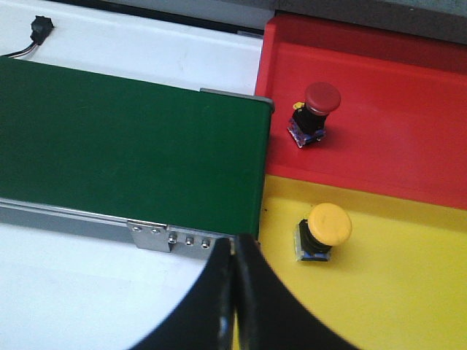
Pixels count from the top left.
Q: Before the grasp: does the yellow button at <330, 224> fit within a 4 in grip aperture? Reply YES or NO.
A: YES
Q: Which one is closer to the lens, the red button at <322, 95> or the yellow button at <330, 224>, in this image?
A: yellow button
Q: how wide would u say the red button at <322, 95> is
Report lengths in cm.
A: 3.6
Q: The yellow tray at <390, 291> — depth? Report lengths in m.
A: 0.356
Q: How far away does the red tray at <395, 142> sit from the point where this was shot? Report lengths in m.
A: 0.445
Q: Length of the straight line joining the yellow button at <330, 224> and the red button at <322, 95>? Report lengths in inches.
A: 5.5
